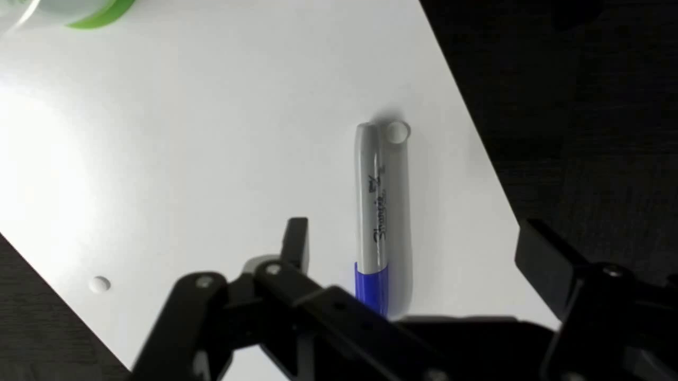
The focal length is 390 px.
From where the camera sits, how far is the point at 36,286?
106.9 cm

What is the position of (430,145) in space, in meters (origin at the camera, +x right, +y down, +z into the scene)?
(0.049, -0.025, 0.214)

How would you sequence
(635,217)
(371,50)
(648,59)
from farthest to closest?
1. (635,217)
2. (648,59)
3. (371,50)

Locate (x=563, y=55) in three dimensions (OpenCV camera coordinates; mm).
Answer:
(418, -256, 731)

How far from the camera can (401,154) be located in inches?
8.55

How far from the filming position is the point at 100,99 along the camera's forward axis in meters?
0.220

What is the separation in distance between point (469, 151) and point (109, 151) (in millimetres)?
209

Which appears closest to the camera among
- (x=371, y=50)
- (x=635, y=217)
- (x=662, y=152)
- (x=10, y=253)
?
(x=371, y=50)

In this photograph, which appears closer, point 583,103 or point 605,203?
point 583,103

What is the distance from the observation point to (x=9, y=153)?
235 millimetres

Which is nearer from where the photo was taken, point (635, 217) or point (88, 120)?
point (88, 120)

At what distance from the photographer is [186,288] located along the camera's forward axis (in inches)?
4.08

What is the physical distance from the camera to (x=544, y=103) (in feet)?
2.510

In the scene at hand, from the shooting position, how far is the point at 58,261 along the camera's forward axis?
0.260m

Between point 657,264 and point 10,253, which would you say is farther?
point 10,253

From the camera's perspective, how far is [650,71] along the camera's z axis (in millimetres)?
728

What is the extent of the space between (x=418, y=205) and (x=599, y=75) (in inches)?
28.17

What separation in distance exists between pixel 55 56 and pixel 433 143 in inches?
8.37

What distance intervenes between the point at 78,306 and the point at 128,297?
4.0 centimetres

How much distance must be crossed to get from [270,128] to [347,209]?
2.56 inches

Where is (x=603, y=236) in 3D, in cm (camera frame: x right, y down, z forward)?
(57.7, 9.9, 85.6)

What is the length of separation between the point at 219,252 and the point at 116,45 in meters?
0.131

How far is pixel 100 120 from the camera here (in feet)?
0.735
